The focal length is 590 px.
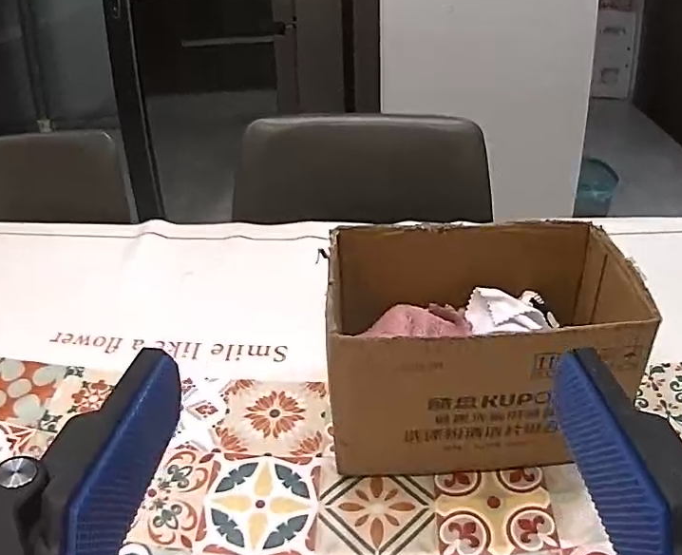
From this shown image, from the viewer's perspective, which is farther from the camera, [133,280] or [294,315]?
[133,280]

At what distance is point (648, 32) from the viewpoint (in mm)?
3051

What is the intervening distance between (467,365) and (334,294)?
0.112 meters

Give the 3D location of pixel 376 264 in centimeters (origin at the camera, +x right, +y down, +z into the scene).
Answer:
(3.1, -1.1, 51.0)

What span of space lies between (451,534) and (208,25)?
11.250ft

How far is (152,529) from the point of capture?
1.372 feet

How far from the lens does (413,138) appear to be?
2.712ft

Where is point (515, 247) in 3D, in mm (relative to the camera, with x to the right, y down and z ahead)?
(153, -24, 497)

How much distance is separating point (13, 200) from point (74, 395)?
47.7cm

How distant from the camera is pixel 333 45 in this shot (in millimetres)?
1572

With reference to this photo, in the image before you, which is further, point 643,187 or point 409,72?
point 643,187

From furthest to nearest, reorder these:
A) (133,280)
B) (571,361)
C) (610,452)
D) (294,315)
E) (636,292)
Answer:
(133,280) > (294,315) > (636,292) > (571,361) > (610,452)

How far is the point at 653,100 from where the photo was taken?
3.097 meters

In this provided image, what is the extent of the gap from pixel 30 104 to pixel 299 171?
53.78 inches

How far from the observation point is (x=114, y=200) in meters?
0.848

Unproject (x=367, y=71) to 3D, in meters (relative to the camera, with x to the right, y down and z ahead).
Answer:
(0.068, -0.547, 1.491)

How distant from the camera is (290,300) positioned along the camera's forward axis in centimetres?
66.4

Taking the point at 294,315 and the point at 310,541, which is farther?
the point at 294,315

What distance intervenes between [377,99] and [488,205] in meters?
0.803

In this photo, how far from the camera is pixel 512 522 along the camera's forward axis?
1.360 ft

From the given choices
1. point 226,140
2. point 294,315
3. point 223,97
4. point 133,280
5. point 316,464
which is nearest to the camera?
point 316,464

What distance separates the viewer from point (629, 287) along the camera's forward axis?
41.7cm

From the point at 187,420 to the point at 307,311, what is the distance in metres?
0.192
